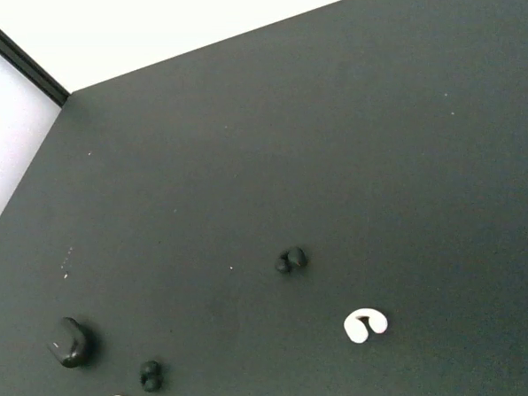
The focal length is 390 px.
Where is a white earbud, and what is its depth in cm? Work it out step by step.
Pixel: (355, 328)
Endpoints: (346, 333), (383, 314)
Size in pixels = √((383 - 346)² + (333 - 314)²) = 42 px
Actual size ≈ 2.8 cm
Distance from the camera = focal length · actual size / size in pixels = 390 · 2.8 / 42 = 26.0 cm
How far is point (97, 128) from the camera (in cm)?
66.9
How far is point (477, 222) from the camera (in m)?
0.271
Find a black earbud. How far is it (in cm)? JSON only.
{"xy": [149, 367], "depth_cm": 34.1}
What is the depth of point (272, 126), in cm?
43.3
